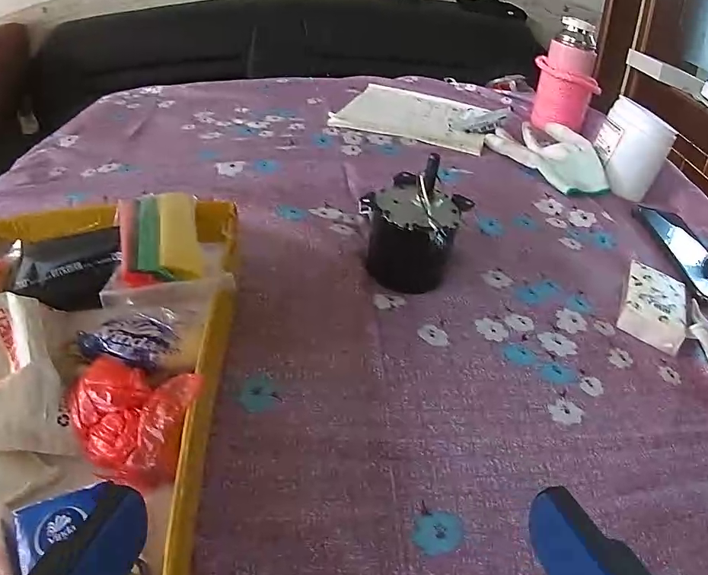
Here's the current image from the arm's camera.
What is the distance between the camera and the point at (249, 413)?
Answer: 22.5 centimetres
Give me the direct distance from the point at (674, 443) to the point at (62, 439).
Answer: 33.7 centimetres
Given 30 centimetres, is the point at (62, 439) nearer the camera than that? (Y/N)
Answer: Y
